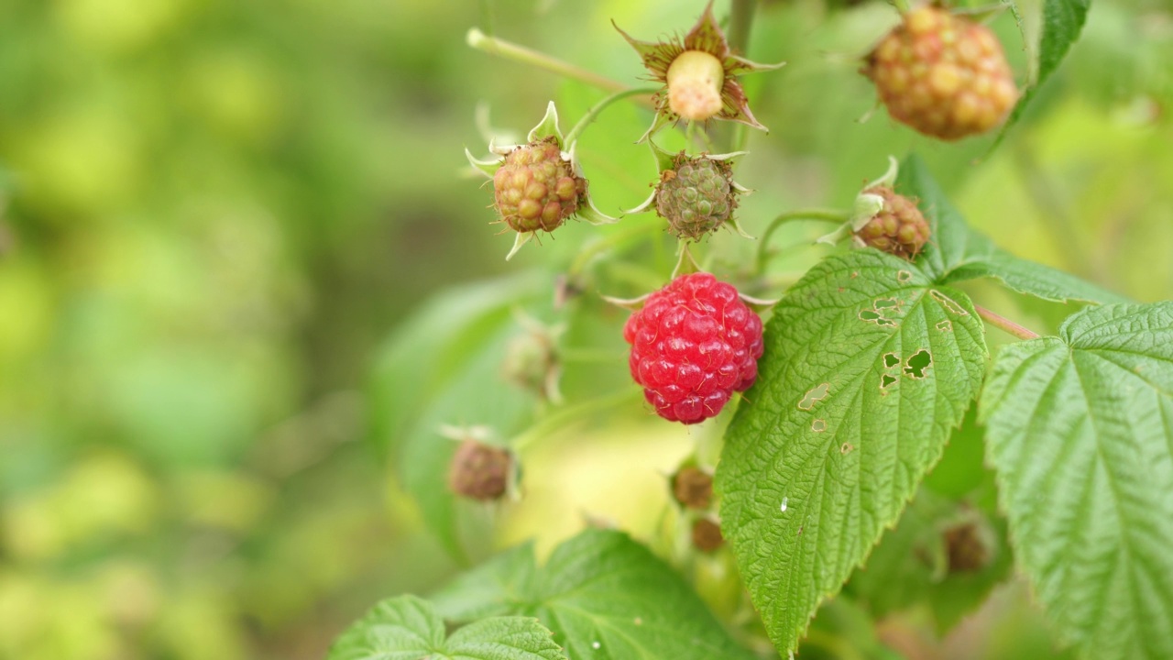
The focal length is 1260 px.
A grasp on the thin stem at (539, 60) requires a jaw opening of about 0.2 cm.
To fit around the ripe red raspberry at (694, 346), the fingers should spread 1.6 cm.
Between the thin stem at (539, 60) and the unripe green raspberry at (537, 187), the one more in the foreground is the unripe green raspberry.
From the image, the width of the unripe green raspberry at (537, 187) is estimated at 1.1 cm.
